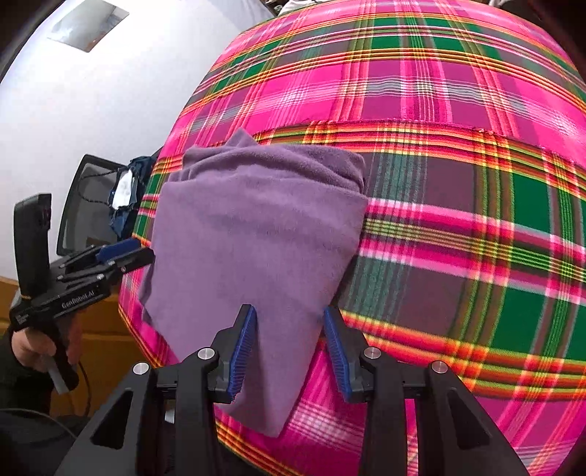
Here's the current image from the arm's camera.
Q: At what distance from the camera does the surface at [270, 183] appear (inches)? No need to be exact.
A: The distance from the camera to the surface at [270, 183] is 5 in.
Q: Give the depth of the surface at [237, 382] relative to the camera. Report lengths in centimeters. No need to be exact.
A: The camera is separated from the surface at [237, 382] by 7 cm.
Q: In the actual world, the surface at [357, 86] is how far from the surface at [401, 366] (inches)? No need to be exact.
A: The surface at [401, 366] lies at a distance from the surface at [357, 86] of about 9 in.
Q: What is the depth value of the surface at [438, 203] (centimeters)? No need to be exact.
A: The estimated depth of the surface at [438, 203] from the camera is 12 cm.
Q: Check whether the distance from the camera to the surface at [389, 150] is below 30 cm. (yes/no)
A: Yes.
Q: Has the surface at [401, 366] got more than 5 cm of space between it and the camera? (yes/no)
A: Yes.
